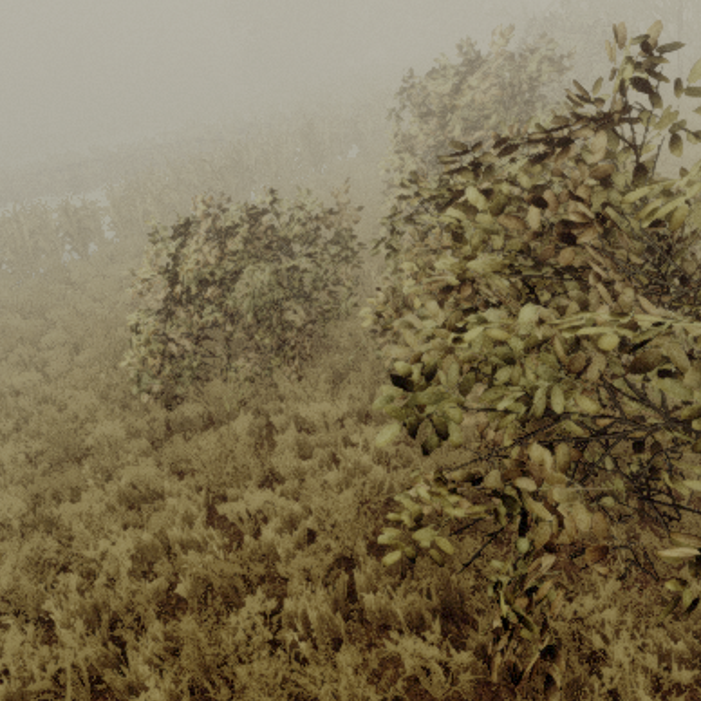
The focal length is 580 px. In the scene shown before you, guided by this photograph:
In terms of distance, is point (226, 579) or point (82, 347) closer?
point (226, 579)

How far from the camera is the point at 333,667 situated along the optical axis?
4255 millimetres

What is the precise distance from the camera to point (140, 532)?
5620mm

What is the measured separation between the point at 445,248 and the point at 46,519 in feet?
16.6

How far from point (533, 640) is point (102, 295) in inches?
403

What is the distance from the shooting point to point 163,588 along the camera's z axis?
530cm

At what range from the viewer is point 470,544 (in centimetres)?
490

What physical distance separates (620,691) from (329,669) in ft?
5.69

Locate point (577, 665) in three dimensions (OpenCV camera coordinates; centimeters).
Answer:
(138, 195, 418)

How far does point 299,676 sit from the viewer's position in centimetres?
417

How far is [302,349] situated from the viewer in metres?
7.86

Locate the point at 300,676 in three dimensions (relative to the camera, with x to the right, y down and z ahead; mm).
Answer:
(-366, 2114, 4098)

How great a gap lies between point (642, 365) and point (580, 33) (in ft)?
59.1

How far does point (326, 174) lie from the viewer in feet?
58.7

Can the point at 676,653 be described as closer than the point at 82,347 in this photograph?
Yes

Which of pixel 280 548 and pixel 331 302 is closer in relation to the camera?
pixel 280 548

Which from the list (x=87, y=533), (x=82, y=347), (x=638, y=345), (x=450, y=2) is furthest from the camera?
(x=450, y=2)

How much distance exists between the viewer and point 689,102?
16321 mm

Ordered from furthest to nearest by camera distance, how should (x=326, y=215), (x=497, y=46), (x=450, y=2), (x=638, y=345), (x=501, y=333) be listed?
(x=450, y=2)
(x=497, y=46)
(x=326, y=215)
(x=501, y=333)
(x=638, y=345)

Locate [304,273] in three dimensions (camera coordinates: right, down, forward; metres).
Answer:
(-0.61, -1.00, 7.26)

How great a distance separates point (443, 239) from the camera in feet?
19.2
